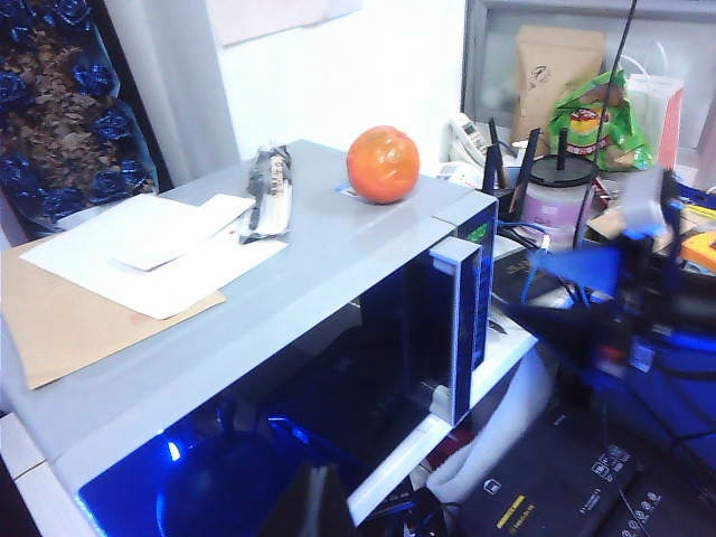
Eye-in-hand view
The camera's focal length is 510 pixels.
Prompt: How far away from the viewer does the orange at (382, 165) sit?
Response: about 49.3 cm

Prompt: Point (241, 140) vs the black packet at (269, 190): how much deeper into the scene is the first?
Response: about 23.9 cm

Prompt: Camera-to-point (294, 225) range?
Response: about 50.9 cm

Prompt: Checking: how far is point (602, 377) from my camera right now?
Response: about 35.3 cm

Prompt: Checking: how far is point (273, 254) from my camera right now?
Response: about 46.6 cm

